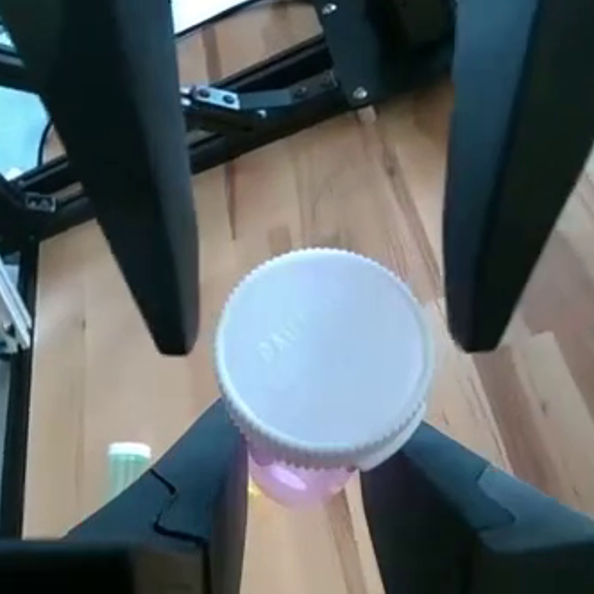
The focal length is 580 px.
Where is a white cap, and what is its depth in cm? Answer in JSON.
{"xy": [324, 356], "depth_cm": 6.7}
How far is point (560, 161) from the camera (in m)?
0.065
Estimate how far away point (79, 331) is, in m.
0.456
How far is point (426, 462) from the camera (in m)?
0.076
